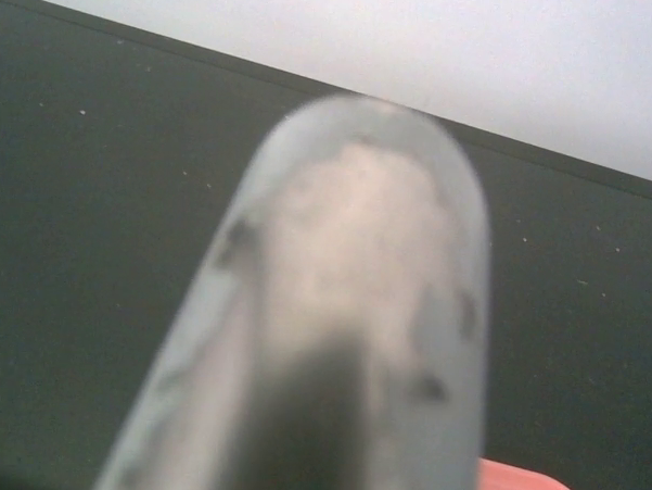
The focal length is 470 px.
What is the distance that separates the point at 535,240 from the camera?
0.337 m

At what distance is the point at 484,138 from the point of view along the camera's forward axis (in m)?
0.392

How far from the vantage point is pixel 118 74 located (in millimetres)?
417

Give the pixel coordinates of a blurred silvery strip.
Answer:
(350, 312)

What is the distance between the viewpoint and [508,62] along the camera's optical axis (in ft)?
1.176

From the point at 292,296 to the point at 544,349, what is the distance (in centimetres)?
19.3

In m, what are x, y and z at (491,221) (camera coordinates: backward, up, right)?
(-0.344, 0.017, 0.120)

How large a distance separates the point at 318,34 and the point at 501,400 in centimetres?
31.7

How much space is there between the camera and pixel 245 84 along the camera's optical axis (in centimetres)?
41.4

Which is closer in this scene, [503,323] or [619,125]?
[503,323]

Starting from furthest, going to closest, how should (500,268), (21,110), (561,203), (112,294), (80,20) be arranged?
(80,20), (21,110), (561,203), (500,268), (112,294)

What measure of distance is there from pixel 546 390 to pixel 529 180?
163 millimetres

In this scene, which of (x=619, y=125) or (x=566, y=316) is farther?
(x=619, y=125)

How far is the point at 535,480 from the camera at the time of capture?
24.5 cm

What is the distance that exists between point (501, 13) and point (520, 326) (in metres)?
0.216

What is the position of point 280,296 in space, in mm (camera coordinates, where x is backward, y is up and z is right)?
(-397, -43, -39)

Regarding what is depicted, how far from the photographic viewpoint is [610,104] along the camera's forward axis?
0.355m

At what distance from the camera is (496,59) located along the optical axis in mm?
360
